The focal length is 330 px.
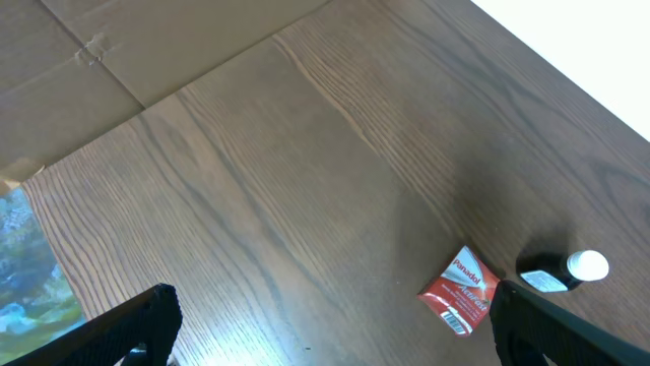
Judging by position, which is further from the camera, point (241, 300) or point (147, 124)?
point (147, 124)

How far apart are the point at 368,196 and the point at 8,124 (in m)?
0.580

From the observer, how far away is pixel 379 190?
1.584ft

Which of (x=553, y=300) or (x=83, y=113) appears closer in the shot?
(x=553, y=300)

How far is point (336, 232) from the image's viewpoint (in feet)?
1.514

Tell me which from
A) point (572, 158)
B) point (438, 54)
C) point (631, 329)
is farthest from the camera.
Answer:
point (438, 54)

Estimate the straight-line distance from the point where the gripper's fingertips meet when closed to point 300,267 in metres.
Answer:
0.360

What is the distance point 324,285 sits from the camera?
0.436m

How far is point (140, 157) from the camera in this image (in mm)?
503

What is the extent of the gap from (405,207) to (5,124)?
0.640m

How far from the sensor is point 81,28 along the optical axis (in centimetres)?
51.2

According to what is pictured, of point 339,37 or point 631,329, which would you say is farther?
point 339,37

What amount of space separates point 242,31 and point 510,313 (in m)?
0.608

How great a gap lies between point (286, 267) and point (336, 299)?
0.078 m

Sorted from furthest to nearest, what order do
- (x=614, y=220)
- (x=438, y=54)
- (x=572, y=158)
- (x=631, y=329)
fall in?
(x=438, y=54)
(x=572, y=158)
(x=614, y=220)
(x=631, y=329)

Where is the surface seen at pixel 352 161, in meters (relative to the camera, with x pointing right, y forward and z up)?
(0.038, 0.500, 0.034)

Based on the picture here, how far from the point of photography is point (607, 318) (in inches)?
16.59

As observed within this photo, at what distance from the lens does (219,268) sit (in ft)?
1.457

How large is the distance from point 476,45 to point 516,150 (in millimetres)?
210

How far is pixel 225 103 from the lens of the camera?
0.537 m

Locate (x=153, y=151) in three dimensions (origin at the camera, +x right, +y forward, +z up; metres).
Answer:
(-0.268, 0.506, 0.049)

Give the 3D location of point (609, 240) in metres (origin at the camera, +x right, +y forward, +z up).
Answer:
(0.396, 0.458, -0.080)

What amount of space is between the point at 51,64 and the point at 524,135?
0.785 metres

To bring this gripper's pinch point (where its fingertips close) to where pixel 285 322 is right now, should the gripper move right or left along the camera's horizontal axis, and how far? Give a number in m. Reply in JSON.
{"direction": "left", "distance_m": 0.052}

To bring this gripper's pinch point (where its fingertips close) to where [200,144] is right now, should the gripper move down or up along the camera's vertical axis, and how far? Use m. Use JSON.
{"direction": "up", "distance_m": 0.093}

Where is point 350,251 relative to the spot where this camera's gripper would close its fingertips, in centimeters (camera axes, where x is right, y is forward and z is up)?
(3.3, 35.7, -5.9)

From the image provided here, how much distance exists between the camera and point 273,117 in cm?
52.7
